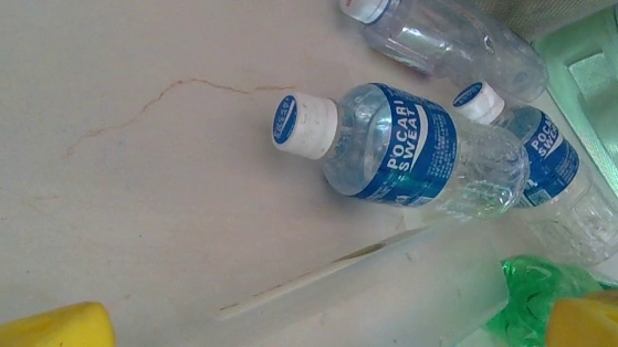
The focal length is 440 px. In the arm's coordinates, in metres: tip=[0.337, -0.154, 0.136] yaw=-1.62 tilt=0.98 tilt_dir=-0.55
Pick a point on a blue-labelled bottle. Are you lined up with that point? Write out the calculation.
Blue-labelled bottle: at (404, 151)
Going straight down, the gripper lands at: (167, 328)
Error right in the picture ~ 0.086 m
Error up in the picture ~ 0.079 m
Picture right, in the arm's axes = (cos(yaw), sin(yaw)) = (cos(-1.62), sin(-1.62)) = (-0.049, -0.999)
Picture up, in the arm's axes = (-sin(yaw), cos(yaw)) = (0.999, -0.049)
Move = error right * picture right + error up * picture up = 0.086 * (-0.049, -0.999) + 0.079 * (0.999, -0.049) = (0.075, -0.090) m
New position = tip + move = (0.337, -0.154) + (0.075, -0.090) = (0.412, -0.244) m
Distance to move = sqrt(0.075**2 + (-0.090)**2) = 0.117 m
Lined up (within 0.02 m)? 0.117 >= 0.02, so no
